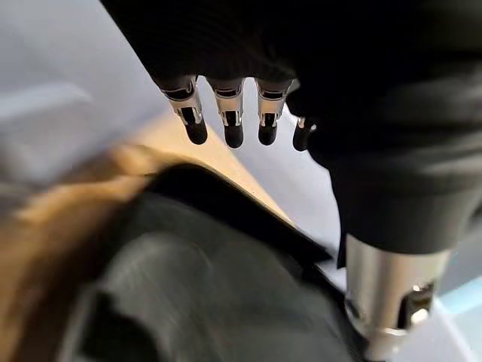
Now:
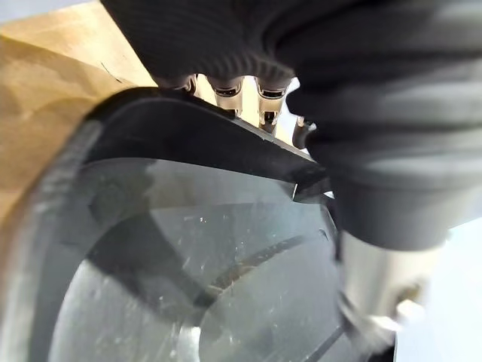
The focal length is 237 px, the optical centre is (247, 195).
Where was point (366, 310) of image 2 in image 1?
on the gripper
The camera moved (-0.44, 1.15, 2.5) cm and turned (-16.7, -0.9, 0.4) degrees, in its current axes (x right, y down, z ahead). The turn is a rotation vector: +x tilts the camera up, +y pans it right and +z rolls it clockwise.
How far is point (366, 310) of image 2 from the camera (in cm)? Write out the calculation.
Same point in image 1: it moves with the camera, so can't triangulate
Depth by eye ≈ 8.0 cm
